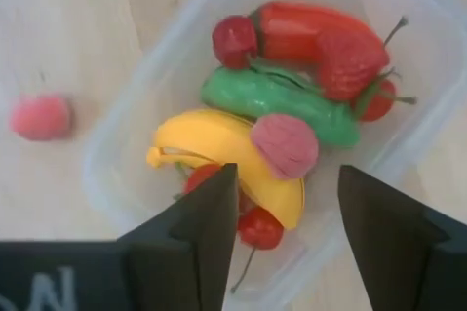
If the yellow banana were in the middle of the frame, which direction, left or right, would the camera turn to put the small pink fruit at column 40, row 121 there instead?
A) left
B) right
A
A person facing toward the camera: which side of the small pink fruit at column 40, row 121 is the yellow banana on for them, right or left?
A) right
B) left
B
